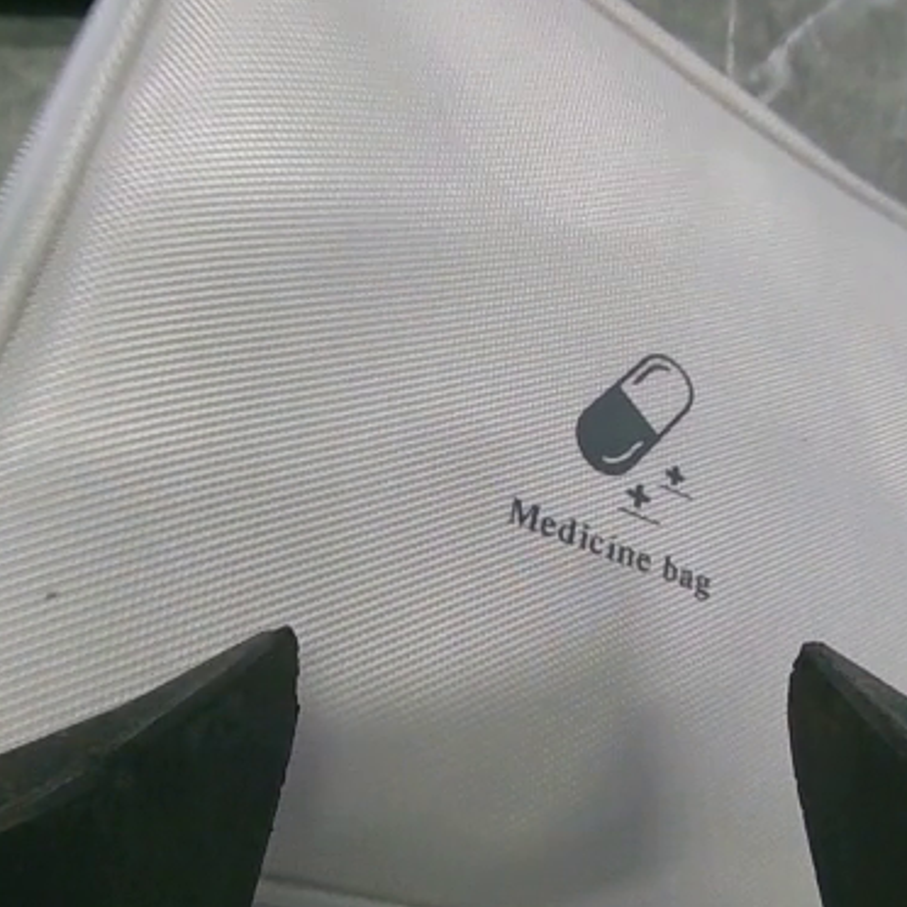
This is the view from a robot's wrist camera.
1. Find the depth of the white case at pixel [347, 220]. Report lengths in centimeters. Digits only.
18.9
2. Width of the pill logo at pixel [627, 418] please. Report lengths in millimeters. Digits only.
17
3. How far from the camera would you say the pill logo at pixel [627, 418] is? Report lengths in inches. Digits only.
8.5
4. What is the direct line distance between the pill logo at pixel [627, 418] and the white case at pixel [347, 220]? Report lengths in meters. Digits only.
0.073
